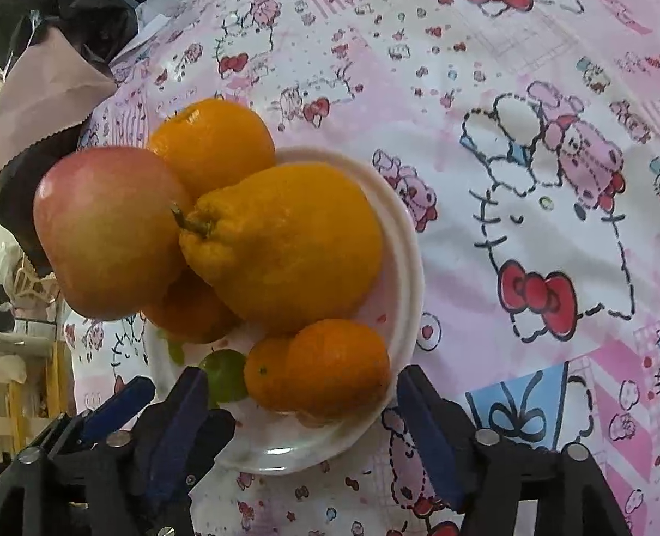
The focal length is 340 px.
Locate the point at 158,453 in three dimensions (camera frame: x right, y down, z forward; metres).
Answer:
(-0.043, 0.047, 0.068)

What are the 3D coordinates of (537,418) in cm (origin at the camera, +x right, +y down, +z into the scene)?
(9.6, 6.6, 12.0)

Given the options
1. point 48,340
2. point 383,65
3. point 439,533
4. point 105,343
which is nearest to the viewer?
point 439,533

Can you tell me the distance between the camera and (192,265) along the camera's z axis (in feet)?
0.398

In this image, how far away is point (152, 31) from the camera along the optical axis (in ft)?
1.652

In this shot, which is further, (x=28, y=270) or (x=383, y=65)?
(x=28, y=270)

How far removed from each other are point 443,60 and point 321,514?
0.963 feet

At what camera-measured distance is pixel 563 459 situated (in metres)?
0.064

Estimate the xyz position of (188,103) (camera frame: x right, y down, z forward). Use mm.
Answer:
(-153, -186, 318)

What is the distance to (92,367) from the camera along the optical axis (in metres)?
0.289

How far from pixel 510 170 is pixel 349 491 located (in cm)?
19.2

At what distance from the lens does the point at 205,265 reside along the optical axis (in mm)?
118

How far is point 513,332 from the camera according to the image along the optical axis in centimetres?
14.0

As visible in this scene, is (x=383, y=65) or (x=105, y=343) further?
(x=105, y=343)

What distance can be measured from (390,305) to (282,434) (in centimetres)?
9.1

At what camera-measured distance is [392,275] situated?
0.531 ft

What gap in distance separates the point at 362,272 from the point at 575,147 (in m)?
0.134

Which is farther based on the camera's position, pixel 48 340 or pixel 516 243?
pixel 48 340

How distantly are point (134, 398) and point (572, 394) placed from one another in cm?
23.8

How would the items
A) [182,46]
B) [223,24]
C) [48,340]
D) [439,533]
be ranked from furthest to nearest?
[48,340] > [182,46] > [223,24] > [439,533]

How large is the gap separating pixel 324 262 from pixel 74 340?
35.9 centimetres

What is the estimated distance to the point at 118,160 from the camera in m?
0.109

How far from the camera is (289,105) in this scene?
0.240 metres
